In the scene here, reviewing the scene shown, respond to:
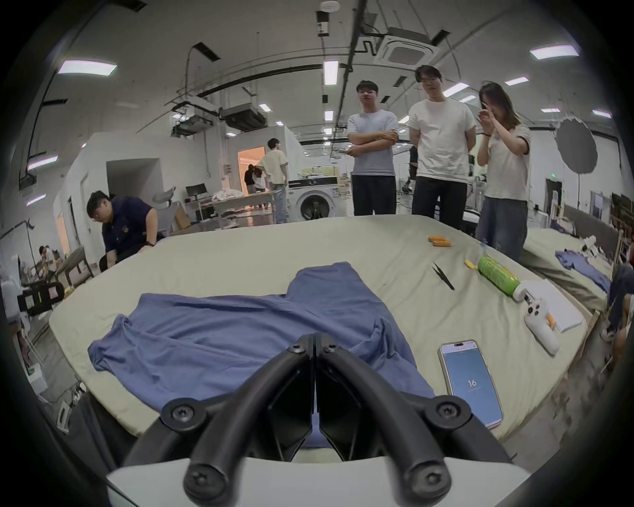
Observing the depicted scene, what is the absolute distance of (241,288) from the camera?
0.464 meters

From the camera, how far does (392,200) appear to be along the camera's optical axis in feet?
4.957

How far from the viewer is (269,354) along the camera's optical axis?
10.59 inches

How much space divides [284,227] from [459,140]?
1.401 m

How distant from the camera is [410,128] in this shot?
119.4 cm

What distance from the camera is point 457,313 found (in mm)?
291

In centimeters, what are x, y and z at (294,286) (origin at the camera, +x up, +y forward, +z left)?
(-7.6, 44.1, 5.5)

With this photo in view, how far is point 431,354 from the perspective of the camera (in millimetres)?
227

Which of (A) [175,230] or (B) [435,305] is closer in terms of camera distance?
(B) [435,305]

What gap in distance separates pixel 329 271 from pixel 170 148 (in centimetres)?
679.0

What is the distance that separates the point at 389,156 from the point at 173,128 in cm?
698.1

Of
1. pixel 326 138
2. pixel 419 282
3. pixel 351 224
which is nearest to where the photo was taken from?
pixel 419 282

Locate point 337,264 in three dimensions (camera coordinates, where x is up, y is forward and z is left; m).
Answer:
(-0.028, 0.513, -0.055)

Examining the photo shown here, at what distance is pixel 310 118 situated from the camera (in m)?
7.250

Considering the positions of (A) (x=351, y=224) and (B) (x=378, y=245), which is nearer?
(B) (x=378, y=245)

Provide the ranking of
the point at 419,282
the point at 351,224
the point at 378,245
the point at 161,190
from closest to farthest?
the point at 419,282 → the point at 378,245 → the point at 351,224 → the point at 161,190

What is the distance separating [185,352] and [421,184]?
1.575 meters

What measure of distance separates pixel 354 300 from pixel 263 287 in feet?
0.774

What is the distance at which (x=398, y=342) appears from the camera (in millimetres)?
233

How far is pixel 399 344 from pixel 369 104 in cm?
175.1

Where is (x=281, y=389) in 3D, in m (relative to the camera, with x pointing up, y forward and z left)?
(-0.057, 0.065, 0.015)

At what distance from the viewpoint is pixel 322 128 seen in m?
7.530

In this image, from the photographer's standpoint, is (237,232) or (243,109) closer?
(237,232)
